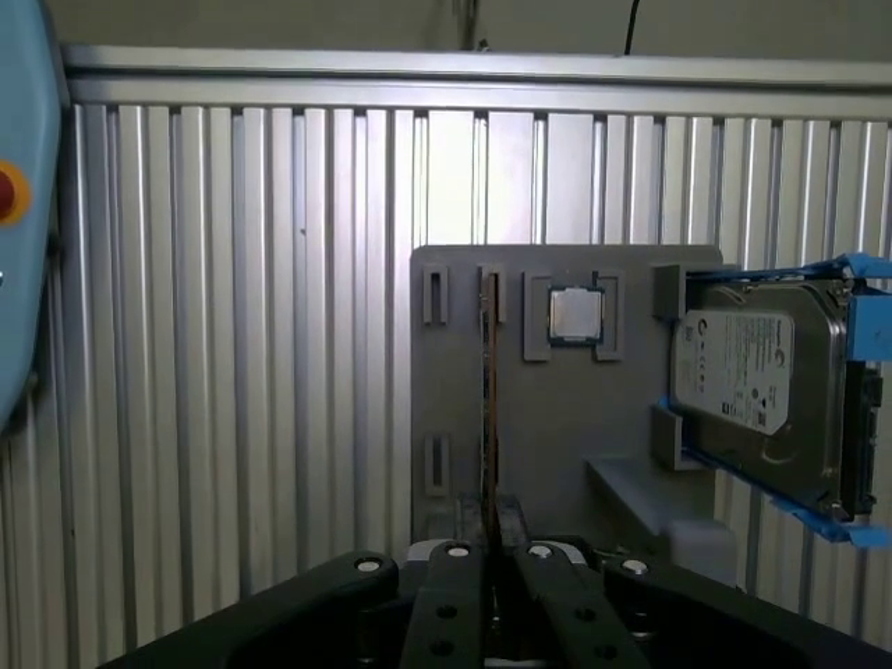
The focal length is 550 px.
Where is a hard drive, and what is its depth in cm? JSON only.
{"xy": [770, 393], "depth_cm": 26.0}
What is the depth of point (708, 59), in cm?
35.5
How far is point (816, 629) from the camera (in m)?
0.08
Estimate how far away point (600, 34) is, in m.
0.37
